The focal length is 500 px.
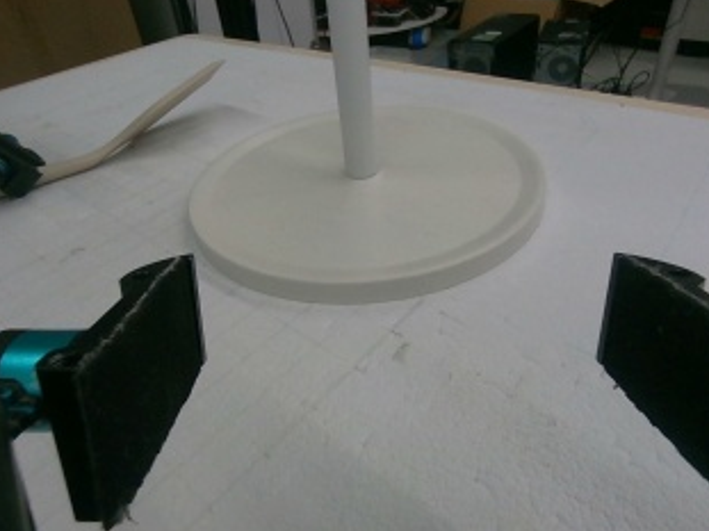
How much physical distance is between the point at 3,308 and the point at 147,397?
221 mm

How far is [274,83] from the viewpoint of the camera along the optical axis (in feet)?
1.600

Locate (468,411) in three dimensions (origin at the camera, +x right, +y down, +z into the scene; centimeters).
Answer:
(4.0, 5.1, 17.5)

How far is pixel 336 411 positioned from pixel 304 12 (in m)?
2.656

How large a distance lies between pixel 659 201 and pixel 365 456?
0.211m

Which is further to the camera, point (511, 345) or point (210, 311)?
point (210, 311)

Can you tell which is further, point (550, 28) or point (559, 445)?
point (550, 28)

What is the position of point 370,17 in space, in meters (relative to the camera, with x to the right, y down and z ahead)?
(0.090, -1.426, 2.823)

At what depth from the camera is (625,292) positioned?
91 mm

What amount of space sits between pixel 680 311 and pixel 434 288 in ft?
0.481

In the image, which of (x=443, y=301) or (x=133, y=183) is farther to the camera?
(x=133, y=183)

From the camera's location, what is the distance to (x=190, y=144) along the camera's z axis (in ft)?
1.269

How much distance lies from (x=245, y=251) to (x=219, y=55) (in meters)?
0.450

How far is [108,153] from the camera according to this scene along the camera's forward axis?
1.234ft

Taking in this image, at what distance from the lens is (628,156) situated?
30.6 centimetres

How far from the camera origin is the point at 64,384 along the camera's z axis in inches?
2.37

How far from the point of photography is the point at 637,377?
8.9 cm

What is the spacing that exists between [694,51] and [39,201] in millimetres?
2808

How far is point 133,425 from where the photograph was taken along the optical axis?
0.073 metres

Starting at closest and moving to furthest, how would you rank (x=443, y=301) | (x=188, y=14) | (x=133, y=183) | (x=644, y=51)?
(x=443, y=301)
(x=133, y=183)
(x=188, y=14)
(x=644, y=51)

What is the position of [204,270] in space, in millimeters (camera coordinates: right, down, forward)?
(-77, 2, 254)

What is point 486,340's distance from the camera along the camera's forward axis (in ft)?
0.654

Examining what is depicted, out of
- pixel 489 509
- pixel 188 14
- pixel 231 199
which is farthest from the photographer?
pixel 188 14
